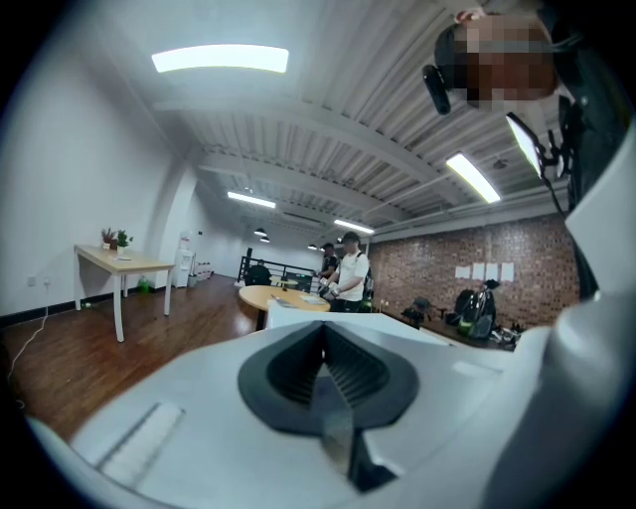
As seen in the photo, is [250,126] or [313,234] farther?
[313,234]

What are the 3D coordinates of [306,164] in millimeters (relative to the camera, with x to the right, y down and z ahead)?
(-161, -1428, 2333)

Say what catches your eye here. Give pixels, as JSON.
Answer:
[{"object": "black ribbed hollow", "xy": [348, 371]}]

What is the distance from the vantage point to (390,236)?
3949 mm

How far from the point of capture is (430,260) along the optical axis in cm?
263.8

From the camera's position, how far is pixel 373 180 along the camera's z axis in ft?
7.87

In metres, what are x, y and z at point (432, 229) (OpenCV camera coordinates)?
(2.472, -0.417, 2.689)

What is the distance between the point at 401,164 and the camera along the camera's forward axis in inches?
59.70

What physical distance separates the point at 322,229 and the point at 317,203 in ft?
3.36

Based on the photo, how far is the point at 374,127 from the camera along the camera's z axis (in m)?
1.36

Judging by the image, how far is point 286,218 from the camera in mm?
4262

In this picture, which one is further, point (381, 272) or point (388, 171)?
point (381, 272)

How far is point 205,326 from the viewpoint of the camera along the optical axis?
5.290 ft

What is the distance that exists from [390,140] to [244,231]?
433.9 cm

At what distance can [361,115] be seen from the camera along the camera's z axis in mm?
1263

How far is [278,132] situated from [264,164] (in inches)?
32.70

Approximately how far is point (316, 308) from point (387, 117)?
2031mm

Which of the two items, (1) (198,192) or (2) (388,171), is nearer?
(2) (388,171)
